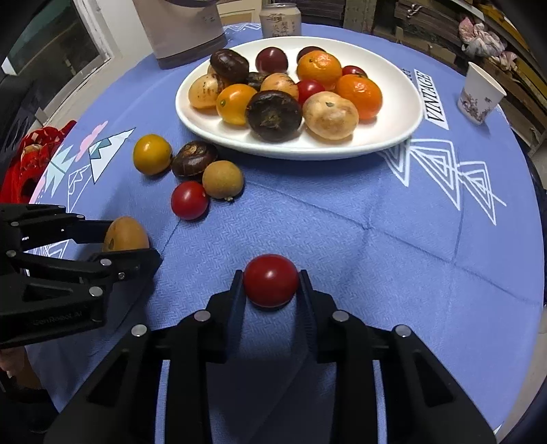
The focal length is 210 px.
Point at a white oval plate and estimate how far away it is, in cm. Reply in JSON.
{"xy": [399, 116], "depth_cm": 15.1}
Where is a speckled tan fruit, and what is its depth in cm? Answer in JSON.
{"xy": [126, 233], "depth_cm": 12.0}
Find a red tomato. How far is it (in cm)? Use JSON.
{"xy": [270, 276], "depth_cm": 10.4}
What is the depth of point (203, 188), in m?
0.141
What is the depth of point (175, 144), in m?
0.185
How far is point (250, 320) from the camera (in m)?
0.120
